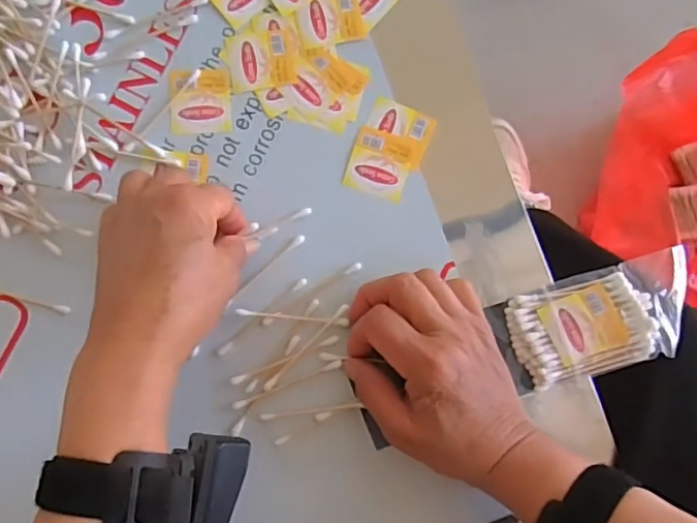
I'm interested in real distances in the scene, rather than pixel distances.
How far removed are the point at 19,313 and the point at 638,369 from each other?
0.39 m

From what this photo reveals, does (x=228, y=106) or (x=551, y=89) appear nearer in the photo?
(x=228, y=106)

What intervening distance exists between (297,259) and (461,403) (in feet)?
0.44

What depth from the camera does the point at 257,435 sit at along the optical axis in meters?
0.36

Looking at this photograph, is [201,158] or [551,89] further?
[551,89]

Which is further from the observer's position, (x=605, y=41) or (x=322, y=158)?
(x=605, y=41)

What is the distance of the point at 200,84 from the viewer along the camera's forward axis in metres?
0.39

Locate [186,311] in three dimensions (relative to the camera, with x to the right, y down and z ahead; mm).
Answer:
(-78, 24, 280)

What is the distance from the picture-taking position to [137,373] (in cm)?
26.1

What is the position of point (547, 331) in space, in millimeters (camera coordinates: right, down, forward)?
(124, 43, 367)

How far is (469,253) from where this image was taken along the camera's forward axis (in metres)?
0.39

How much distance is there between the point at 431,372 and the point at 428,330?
26mm

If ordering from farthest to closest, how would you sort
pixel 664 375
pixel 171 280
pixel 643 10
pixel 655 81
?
pixel 643 10, pixel 655 81, pixel 664 375, pixel 171 280

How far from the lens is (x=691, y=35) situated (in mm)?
679

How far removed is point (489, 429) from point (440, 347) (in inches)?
2.08

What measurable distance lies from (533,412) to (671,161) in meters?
0.60

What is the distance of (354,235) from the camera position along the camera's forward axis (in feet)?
1.25

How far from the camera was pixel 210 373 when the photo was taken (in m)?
0.36

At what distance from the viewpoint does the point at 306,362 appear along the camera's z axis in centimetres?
37.1

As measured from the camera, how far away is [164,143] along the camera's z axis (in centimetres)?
38.4

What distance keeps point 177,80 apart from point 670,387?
14.57 inches

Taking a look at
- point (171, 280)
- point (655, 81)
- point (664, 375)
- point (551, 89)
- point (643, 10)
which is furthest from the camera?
point (551, 89)

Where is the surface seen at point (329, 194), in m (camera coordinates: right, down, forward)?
(-0.012, -0.044, 0.386)
